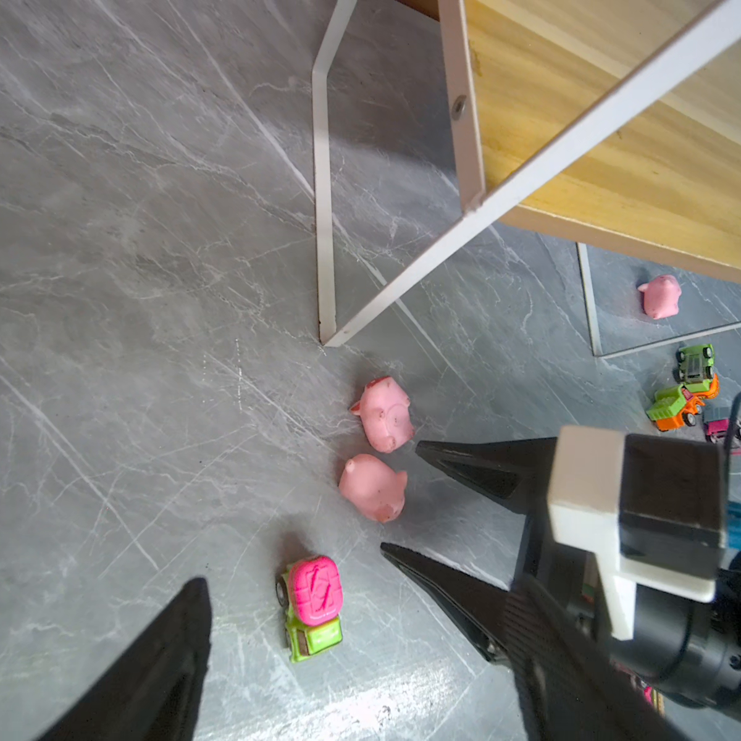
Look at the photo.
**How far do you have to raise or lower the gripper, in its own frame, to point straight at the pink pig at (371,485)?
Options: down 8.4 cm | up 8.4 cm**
down 8.4 cm

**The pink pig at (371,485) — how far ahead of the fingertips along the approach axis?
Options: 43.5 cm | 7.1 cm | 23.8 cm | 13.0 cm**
13.0 cm

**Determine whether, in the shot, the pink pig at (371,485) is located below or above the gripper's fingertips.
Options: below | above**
above

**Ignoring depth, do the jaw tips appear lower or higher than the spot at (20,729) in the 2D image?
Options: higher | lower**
higher

